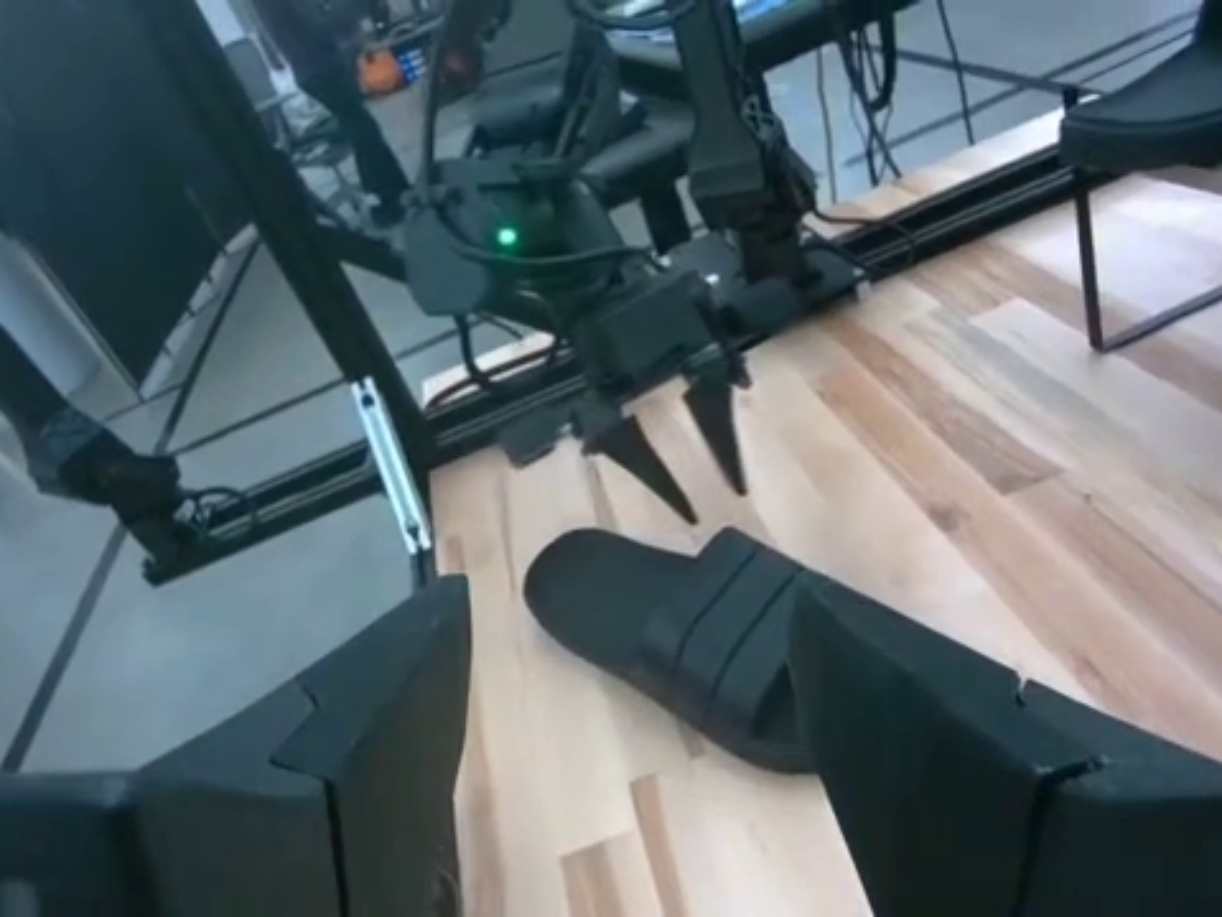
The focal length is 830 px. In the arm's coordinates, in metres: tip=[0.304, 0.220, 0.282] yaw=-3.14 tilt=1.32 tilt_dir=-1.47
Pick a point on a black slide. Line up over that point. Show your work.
Black slide: pixel (670, 620)
Spot straight below the gripper: below the picture
Gap right in the picture ≈ -0.038 m
Gap up in the picture ≈ 0.231 m
Picture right, in the arm's axes = (cos(yaw), sin(yaw)) = (cos(-3.14), sin(-3.14)) = (-1.000, -0.002)
Picture up, in the arm's axes = (-sin(yaw), cos(yaw)) = (0.002, -1.000)
Move = gap right × picture right + gap up × picture up = -0.038 × (-1.000, -0.002) + 0.231 × (0.002, -1.000) = (0.038, -0.231) m
Target = tip + move = (0.304, 0.220) + (0.038, -0.231) = (0.342, -0.011) m
Length of the move = √(0.038² + (-0.231)²) = 0.234 m
Already lined up (within 0.02 m)? 0.234 ≥ 0.02, so no
